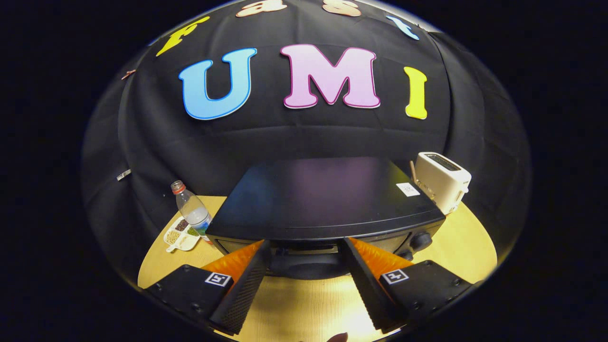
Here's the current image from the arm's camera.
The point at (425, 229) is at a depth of 13.6 cm.
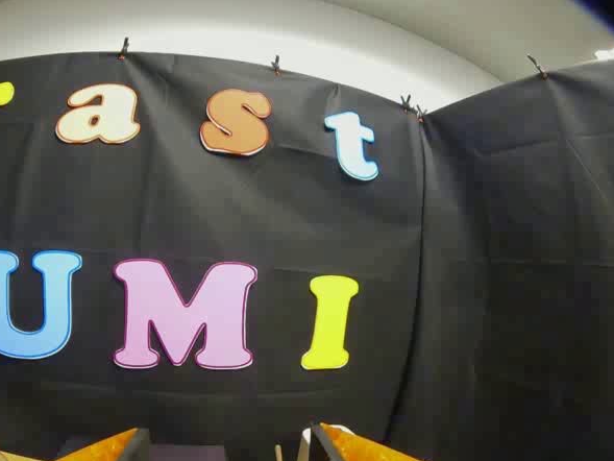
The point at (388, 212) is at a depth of 103.6 cm.
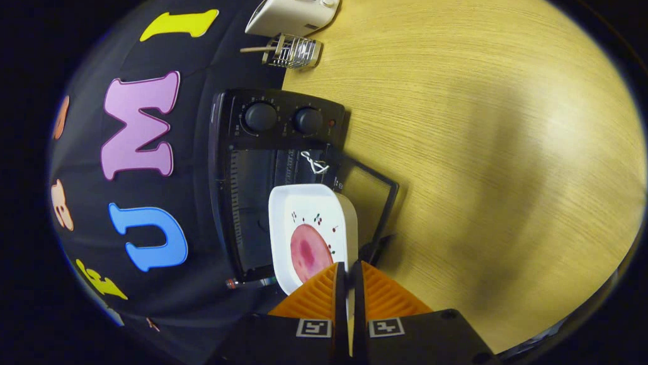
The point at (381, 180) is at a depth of 22.3 cm.
